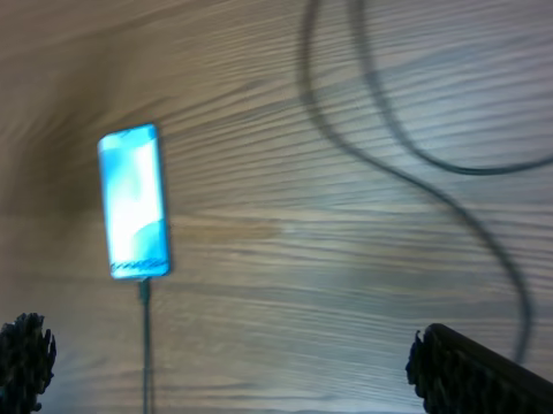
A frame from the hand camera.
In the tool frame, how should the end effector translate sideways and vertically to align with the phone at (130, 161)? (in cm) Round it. 12 cm left; 5 cm down
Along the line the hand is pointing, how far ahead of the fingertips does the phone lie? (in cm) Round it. 31 cm
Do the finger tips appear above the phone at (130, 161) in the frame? no
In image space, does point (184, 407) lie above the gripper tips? no
